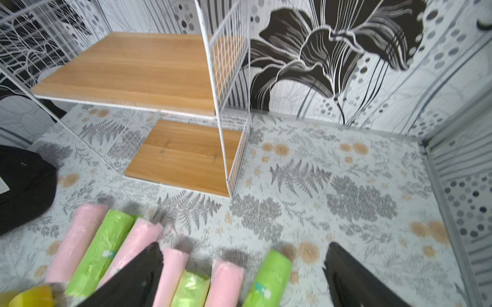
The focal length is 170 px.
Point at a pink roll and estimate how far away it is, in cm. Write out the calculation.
Location: (226, 281)
Edges: (211, 283), (241, 289)
Size in pixels = sqrt((241 - 211)**2 + (289 - 283)**2) = 31 px
True size ~ 5.3 cm
Distance = focal length * true size / size in pixels = 170 * 5.3 / 31 = 29.1 cm
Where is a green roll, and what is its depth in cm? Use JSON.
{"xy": [268, 276], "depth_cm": 29.5}
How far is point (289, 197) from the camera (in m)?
0.408
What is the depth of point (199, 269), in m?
0.340
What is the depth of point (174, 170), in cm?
44.6
